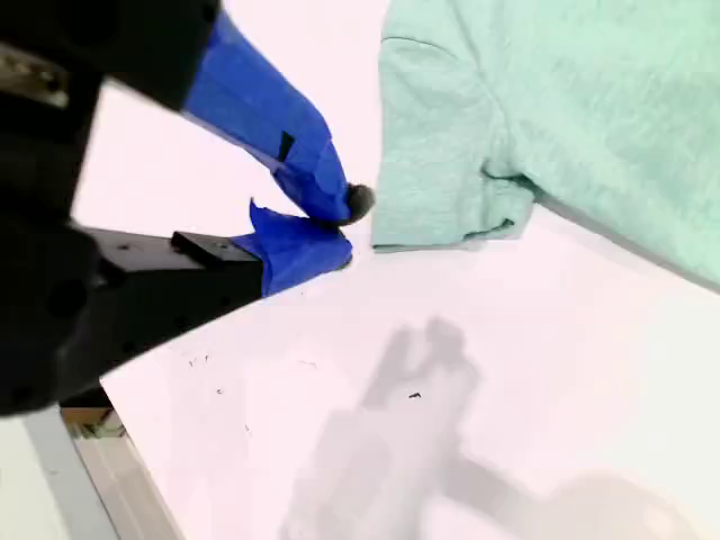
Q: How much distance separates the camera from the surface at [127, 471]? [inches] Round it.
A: The depth is 37 inches.
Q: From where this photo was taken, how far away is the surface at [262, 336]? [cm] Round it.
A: 21 centimetres, roughly.
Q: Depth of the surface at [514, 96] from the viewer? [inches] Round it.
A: Its depth is about 6 inches.
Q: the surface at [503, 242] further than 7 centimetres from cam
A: yes
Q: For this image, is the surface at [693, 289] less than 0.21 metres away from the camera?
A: yes
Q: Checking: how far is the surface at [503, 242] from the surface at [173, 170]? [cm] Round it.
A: approx 20 centimetres
